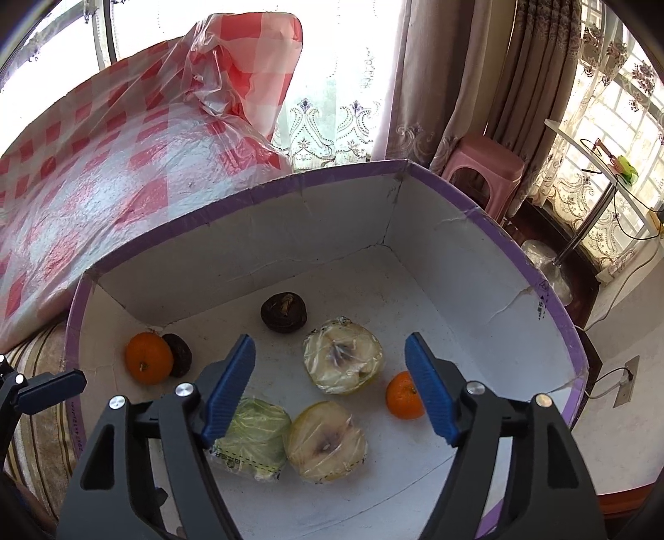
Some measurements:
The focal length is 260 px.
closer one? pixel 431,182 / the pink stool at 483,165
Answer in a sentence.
Comparing how far pixel 431,182 and the pink stool at 483,165 are from the camera, the nearer is pixel 431,182.
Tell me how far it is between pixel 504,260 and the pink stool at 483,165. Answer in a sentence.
The vector from pixel 504,260 to the pink stool at 483,165 has a length of 0.82 m.
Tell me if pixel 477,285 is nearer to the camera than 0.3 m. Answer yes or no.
yes
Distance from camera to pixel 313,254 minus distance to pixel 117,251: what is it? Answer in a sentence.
The additional distance from the camera to pixel 313,254, beyond pixel 117,251, is 0.12 m.
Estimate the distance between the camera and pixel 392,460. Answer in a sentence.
From where the picture was taken, pixel 392,460 is about 0.17 m away.
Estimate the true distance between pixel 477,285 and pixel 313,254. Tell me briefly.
Straight-line distance, pixel 477,285 to pixel 313,254: 0.16 m.
